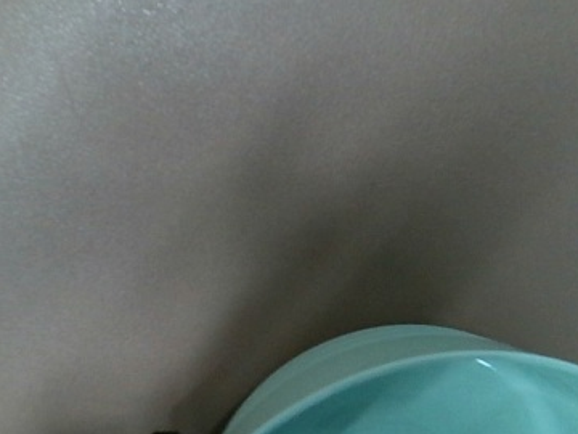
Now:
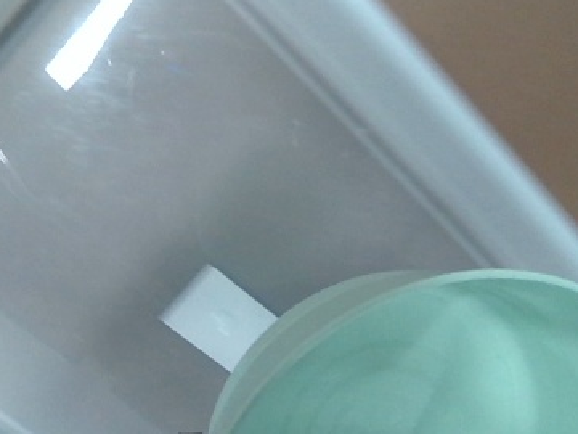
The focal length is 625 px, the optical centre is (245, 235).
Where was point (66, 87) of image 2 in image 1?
out of view
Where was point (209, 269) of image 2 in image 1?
out of view
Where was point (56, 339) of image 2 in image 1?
out of view
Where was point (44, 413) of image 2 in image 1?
out of view
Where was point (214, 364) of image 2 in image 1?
out of view
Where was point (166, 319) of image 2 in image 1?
out of view
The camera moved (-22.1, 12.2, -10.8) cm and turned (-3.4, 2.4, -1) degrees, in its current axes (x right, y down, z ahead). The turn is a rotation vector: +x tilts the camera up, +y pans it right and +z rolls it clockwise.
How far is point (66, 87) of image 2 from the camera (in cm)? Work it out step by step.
Match in image 1: out of view, so can't triangulate
Estimated depth ≈ 25.0 cm
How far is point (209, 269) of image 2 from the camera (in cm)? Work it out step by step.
Match in image 1: out of view, so can't triangulate
Estimated depth ≈ 27.7 cm
